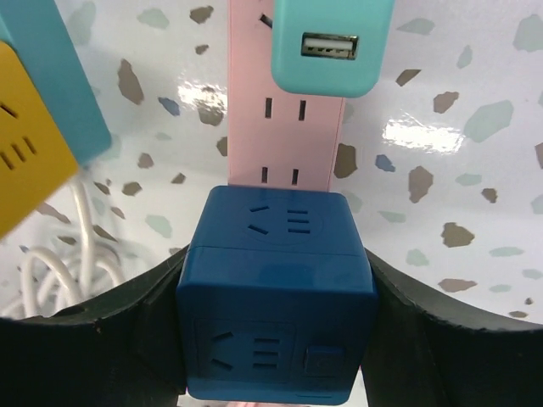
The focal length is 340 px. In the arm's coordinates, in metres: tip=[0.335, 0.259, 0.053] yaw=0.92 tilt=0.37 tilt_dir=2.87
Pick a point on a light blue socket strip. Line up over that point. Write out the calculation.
Light blue socket strip: pixel (32, 29)
Where the gripper would land: (275, 248)
Offset right in the picture ≈ -0.103 m
Offset up in the picture ≈ 0.086 m
Picture right, in the arm's axes = (cos(yaw), sin(yaw)) = (cos(0.92), sin(0.92)) = (0.606, 0.796)
Picture up, in the arm's axes = (-sin(yaw), cos(yaw)) = (-0.796, 0.606)
Move = offset right * picture right + offset up * picture up = -0.103 * (0.606, 0.796) + 0.086 * (-0.796, 0.606) = (-0.131, -0.030) m
New position = tip + move = (0.335, 0.259) + (-0.131, -0.030) = (0.204, 0.229) m
Distance to move = sqrt((-0.131)^2 + (-0.030)^2) = 0.134 m
Already lined up (within 0.02 m)? 0.134 >= 0.02, so no
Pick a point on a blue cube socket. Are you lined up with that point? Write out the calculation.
Blue cube socket: pixel (277, 294)
Where the gripper would land: (275, 248)
Offset right in the picture ≈ 0.009 m
Offset up in the picture ≈ 0.022 m, after correcting for the viewing angle (in raw pixels, the point is below the landing spot)
Picture right, in the arm's axes = (cos(yaw), sin(yaw)) = (cos(0.92), sin(0.92)) = (0.606, 0.796)
Picture up, in the arm's axes = (-sin(yaw), cos(yaw)) = (-0.796, 0.606)
Move = offset right * picture right + offset up * picture up = 0.009 * (0.606, 0.796) + 0.022 * (-0.796, 0.606) = (-0.012, 0.020) m
New position = tip + move = (0.335, 0.259) + (-0.012, 0.020) = (0.323, 0.279) m
Distance to move = sqrt((-0.012)^2 + 0.020^2) = 0.023 m
Lined up (within 0.02 m)? 0.023 >= 0.02, so no
